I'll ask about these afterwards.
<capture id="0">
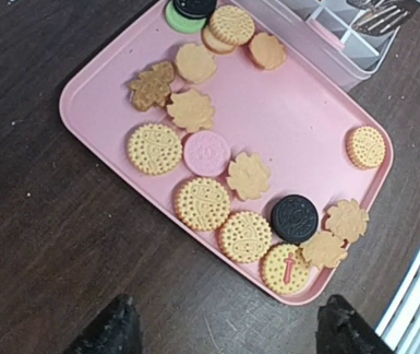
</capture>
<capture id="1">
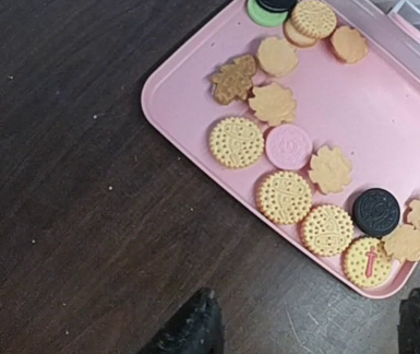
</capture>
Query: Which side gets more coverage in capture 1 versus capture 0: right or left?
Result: left
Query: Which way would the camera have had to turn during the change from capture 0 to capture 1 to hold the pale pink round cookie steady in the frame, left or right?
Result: right
